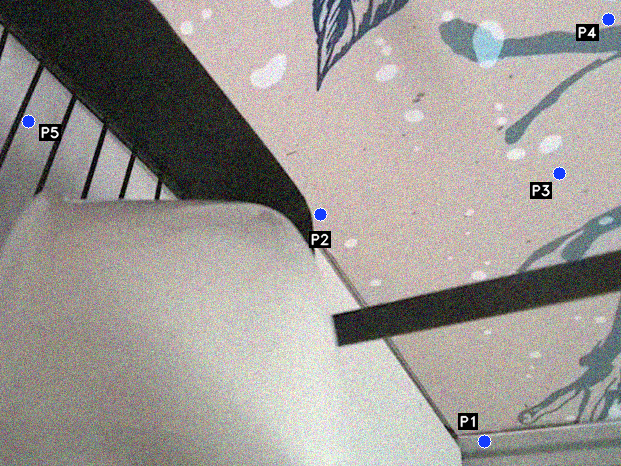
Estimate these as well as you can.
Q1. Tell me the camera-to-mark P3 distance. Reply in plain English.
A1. Roughly 47.6 cm from the viewpoint.

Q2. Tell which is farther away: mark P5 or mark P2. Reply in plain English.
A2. I'd go with mark P2.

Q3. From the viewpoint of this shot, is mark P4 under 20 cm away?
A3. no

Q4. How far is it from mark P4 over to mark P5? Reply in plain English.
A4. Somewhere around 34.0 cm.

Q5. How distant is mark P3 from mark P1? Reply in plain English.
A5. ~31.1 cm

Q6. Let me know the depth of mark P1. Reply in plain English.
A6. I'd estimate 68.6 cm.

